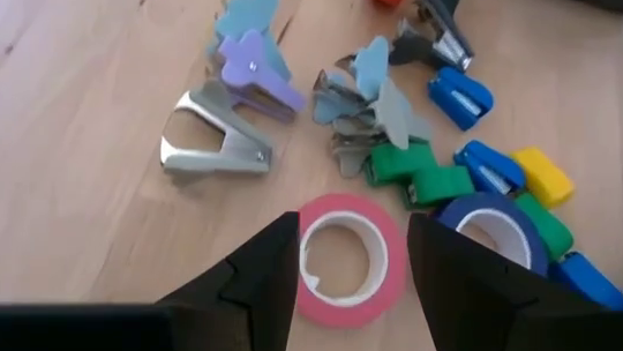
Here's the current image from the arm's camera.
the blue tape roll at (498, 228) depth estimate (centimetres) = 19.8
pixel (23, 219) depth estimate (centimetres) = 18.2
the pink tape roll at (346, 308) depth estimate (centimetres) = 16.6
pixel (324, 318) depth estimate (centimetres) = 16.5
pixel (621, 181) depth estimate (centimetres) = 23.5
